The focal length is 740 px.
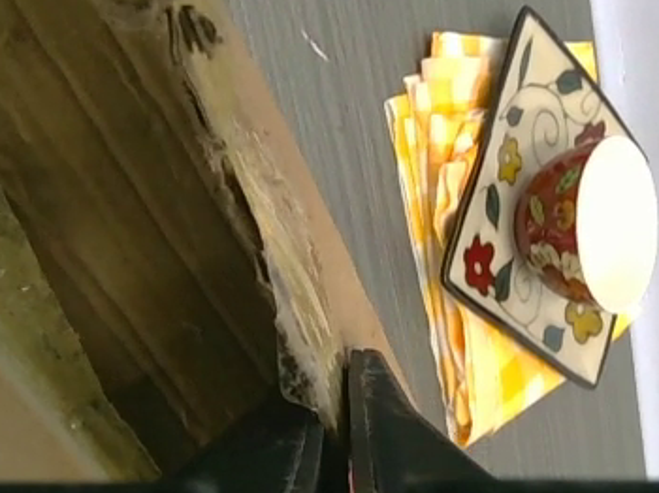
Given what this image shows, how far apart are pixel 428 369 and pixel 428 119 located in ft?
0.52

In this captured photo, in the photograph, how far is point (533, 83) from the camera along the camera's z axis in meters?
0.52

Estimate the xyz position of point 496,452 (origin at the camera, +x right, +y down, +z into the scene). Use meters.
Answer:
(0.119, 0.148, 0.520)

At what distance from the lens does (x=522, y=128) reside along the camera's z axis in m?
0.51

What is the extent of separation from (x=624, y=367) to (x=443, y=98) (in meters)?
0.35

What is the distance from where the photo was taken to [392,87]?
0.45 metres

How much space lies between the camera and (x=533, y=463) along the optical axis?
21.82 inches

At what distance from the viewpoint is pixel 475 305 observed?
18.03 inches

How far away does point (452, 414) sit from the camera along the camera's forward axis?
0.48 metres

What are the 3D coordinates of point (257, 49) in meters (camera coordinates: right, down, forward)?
(-0.036, -0.099, 0.376)

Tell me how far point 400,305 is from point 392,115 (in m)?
0.12

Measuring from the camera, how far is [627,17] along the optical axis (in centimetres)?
63.0

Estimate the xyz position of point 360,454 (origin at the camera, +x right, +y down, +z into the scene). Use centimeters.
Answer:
(0.4, 2.5, 8.7)

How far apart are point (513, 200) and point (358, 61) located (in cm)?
15.2

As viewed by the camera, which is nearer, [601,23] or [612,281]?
[612,281]

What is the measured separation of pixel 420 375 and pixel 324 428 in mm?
374

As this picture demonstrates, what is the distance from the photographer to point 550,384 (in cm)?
53.8

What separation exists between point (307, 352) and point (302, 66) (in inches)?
12.36

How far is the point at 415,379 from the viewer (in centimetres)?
45.9
